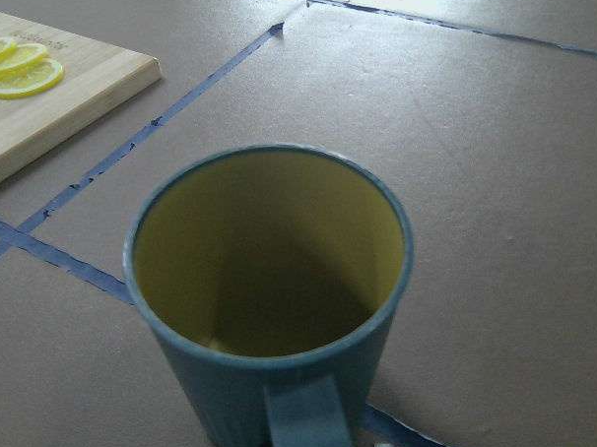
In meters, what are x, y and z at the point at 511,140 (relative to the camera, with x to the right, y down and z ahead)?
(0.149, -0.058, 0.321)

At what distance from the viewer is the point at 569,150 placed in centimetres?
31.4

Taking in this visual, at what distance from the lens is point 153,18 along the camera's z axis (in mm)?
467

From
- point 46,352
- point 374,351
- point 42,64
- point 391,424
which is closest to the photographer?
point 374,351

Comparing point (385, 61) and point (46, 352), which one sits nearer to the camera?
point (46, 352)

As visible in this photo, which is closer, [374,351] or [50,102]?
[374,351]

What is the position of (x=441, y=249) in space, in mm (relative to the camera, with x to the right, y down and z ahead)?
(79, 14, 252)

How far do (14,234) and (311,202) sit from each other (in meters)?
0.196

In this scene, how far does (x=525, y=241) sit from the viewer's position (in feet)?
0.838

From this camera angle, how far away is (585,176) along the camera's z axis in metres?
0.294

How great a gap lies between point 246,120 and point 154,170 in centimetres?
8.1

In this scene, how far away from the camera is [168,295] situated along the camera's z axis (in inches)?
6.13

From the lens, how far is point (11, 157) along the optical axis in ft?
0.963

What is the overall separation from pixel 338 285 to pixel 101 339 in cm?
11.8

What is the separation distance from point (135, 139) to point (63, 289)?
0.130 m

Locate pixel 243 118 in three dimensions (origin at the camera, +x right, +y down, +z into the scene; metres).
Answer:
(-0.041, -0.078, 0.341)

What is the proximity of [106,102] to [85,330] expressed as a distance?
0.195 meters

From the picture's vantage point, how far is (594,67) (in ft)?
1.288

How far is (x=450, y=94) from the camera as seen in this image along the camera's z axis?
0.364m

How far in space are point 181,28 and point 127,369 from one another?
0.359 metres

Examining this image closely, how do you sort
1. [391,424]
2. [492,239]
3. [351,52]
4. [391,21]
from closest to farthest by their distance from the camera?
[391,424] < [492,239] < [351,52] < [391,21]

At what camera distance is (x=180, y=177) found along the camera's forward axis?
145 mm

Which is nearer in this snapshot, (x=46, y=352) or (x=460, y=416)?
(x=460, y=416)
